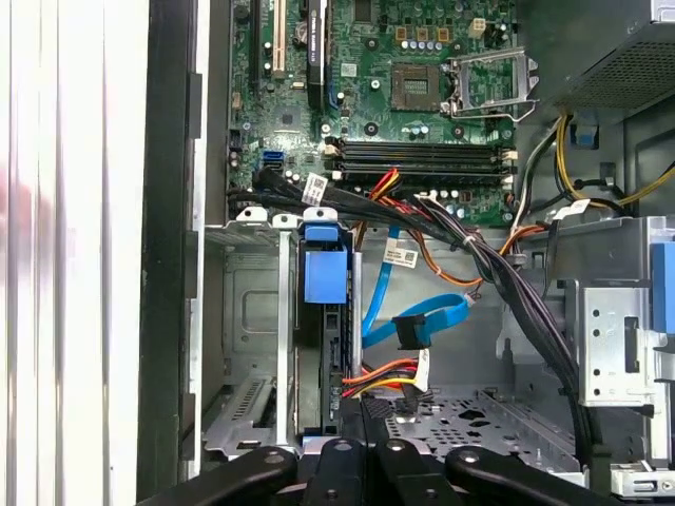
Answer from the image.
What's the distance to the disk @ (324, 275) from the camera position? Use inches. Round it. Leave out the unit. 8
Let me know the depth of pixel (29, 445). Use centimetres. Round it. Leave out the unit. 35
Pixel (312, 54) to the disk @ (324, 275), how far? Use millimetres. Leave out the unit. 167
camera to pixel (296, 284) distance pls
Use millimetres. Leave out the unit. 215
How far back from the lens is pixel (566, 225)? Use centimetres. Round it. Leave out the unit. 29
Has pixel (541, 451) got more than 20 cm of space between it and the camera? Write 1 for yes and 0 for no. 1
